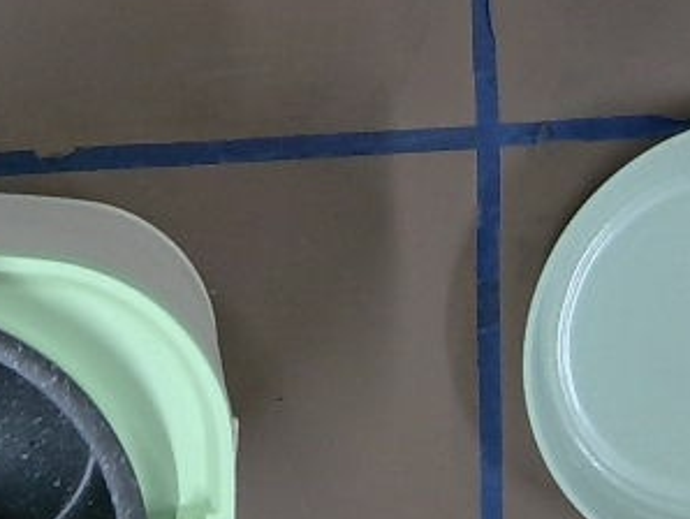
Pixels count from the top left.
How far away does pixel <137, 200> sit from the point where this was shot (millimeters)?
443 millimeters
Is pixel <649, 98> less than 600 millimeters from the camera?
Yep
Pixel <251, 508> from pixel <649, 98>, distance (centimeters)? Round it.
25 centimeters
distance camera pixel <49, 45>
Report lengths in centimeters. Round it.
42 centimeters
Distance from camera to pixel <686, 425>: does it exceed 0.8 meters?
Nope
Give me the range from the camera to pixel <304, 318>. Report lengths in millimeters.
463 millimeters
